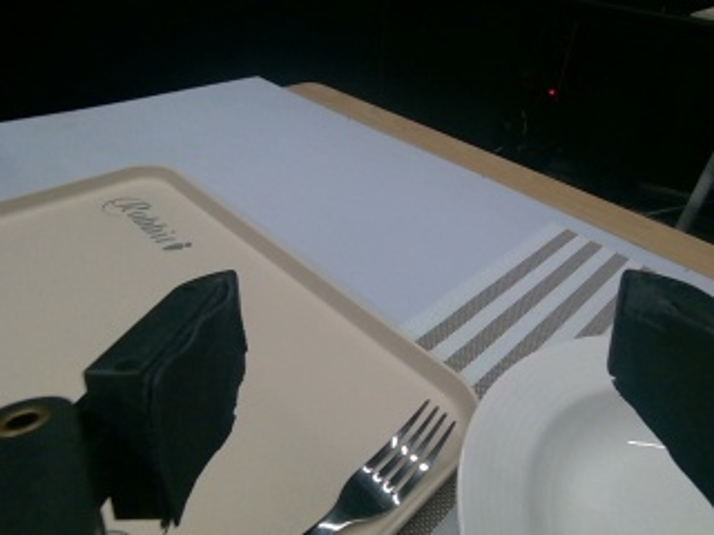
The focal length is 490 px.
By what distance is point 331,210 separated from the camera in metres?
0.422

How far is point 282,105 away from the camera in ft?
2.047

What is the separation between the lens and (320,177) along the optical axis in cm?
46.9

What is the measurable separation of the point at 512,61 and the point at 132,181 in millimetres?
1530

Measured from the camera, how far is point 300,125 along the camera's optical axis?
1.878ft

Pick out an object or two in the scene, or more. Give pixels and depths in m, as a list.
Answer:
- fork tines (384, 473): 0.224 m

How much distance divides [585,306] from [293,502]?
233 millimetres

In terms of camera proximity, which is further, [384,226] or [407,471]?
[384,226]

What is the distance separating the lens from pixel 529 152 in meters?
2.006

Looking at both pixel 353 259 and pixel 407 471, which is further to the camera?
pixel 353 259

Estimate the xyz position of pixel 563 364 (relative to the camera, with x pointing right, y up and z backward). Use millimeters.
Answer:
(105, -49, -241)

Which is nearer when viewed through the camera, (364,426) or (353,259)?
(364,426)

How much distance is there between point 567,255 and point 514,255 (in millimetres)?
45

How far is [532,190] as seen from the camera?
487mm

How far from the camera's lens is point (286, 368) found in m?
0.275

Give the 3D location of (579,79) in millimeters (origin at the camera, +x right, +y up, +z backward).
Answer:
(828, 703, -1754)

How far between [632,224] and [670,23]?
850 millimetres

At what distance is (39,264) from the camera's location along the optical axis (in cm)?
34.2
